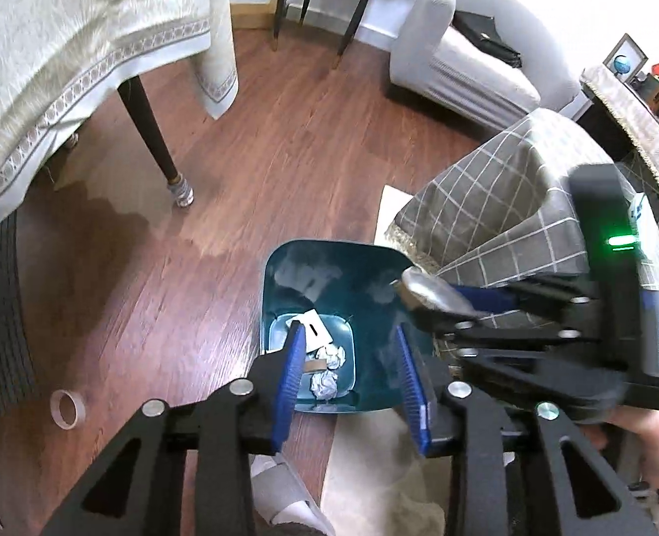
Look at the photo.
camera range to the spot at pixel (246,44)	109 centimetres.
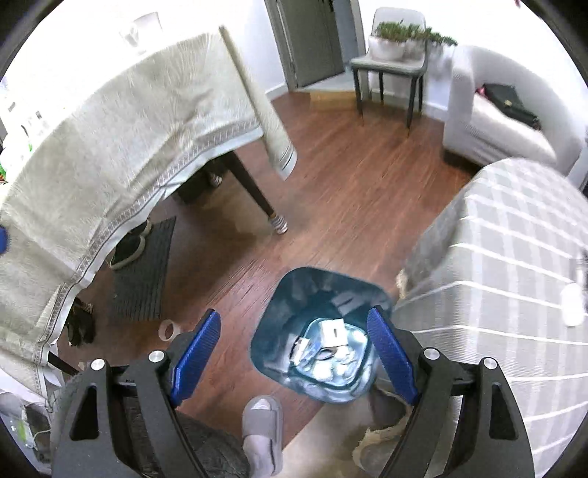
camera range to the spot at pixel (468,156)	76 centimetres.
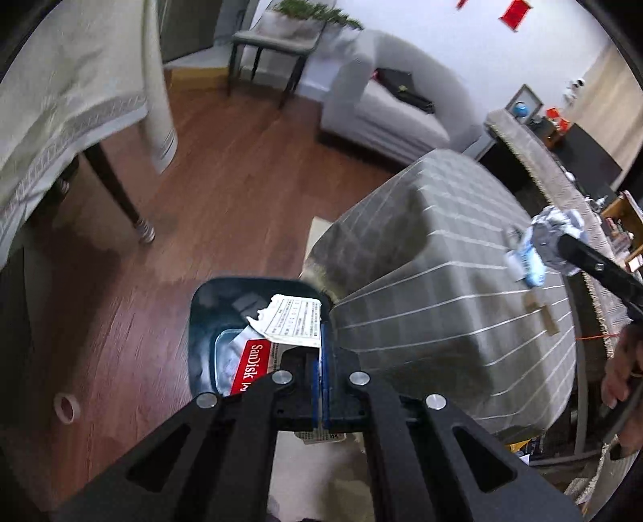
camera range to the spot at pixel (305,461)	49 centimetres.
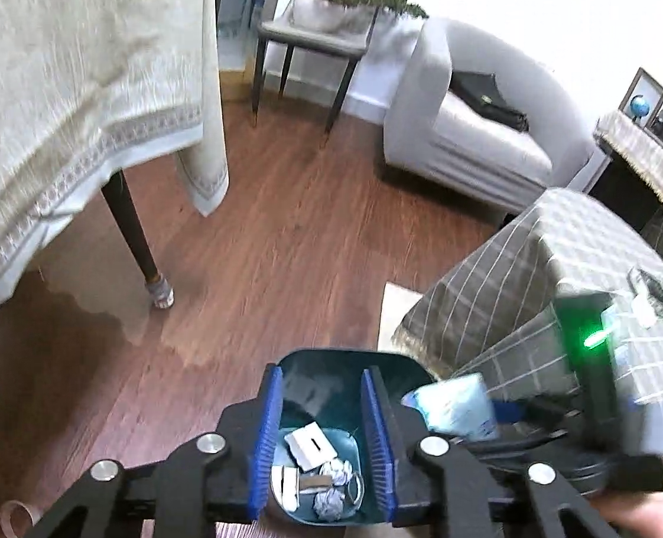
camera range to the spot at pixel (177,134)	39 centimetres.
